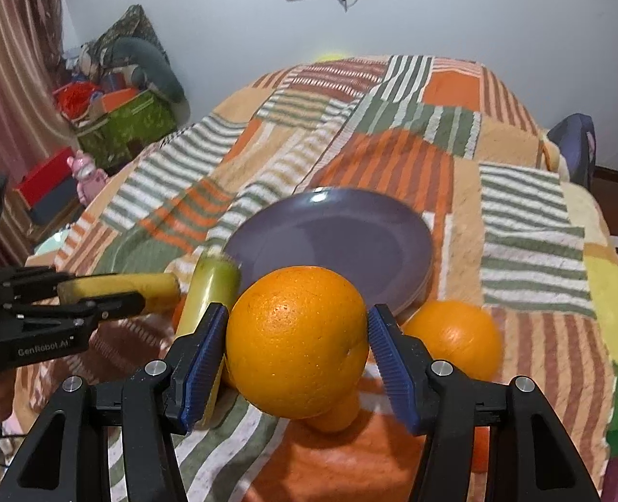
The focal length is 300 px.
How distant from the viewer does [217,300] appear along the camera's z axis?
17.8 centimetres

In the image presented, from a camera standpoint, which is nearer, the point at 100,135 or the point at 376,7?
the point at 376,7

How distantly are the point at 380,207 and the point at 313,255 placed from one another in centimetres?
8.6

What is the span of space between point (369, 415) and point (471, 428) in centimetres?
12.7

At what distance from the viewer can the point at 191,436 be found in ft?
0.489

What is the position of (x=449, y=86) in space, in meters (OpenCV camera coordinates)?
(0.287, -0.326, 0.482)

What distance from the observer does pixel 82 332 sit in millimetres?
122

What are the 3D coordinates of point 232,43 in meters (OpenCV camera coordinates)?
(-0.369, -1.025, 1.171)

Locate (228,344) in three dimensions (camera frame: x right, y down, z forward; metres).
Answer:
(-0.030, 0.035, 0.105)

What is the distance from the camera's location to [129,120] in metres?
1.203

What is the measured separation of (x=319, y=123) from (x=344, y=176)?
0.619 ft

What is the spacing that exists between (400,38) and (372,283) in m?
1.267

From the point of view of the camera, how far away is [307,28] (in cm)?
106.3

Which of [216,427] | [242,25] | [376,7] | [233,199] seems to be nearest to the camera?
[216,427]

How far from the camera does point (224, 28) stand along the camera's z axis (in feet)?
3.649

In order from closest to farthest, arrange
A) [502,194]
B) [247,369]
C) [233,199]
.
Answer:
[247,369], [502,194], [233,199]

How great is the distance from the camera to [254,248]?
0.285m

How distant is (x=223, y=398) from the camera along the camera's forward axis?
0.590 ft

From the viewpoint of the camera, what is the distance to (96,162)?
4.319ft

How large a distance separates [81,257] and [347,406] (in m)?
0.402

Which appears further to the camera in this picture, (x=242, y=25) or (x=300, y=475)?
(x=242, y=25)

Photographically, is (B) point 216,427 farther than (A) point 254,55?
No

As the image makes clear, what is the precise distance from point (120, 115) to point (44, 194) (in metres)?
0.656
